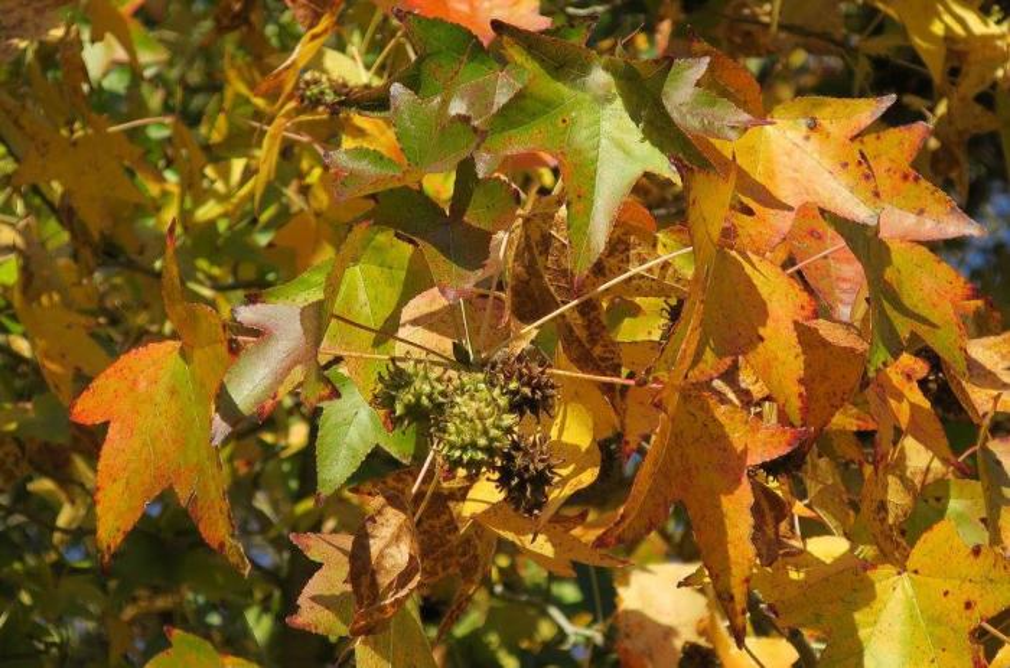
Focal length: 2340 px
the brown spiky seed pod @ (525, 473) distance from lens:
77cm
sensor-to-red-tinged leaf @ (677, 361) distance:
72cm
the green leaf @ (586, 127) depth from viewpoint:
74cm
range to the spiky seed pod @ (473, 423):
74cm
depth of point (296, 346):
76cm
the lobed maple-like leaf @ (163, 427) depth from viewpoint:
80cm
distance camera to point (756, 227):
78cm
point (253, 370) z distance from camera:
76cm
